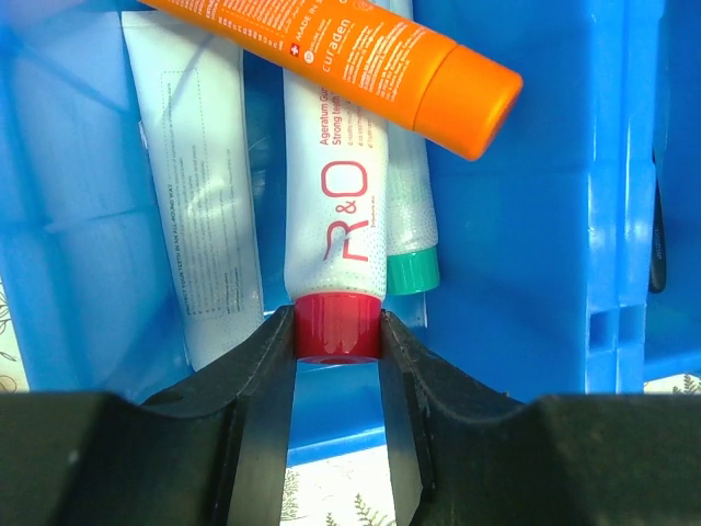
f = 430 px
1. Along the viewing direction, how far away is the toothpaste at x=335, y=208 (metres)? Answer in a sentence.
That's 0.135 m.
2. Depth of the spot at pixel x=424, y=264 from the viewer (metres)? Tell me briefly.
Somewhere near 0.193 m.
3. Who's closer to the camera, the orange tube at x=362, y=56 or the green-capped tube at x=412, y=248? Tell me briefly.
Should be the orange tube.
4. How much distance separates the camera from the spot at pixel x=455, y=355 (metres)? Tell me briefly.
Depth: 0.204 m.
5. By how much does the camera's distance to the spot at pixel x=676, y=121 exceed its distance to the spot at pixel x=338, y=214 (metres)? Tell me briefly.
0.100 m more distance.
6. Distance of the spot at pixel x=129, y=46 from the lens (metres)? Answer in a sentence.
It's roughly 0.171 m from the lens.
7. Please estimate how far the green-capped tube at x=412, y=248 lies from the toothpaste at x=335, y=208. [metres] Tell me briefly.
Just about 0.065 m.
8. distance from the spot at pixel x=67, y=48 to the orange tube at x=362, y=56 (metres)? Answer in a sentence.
I get 0.081 m.
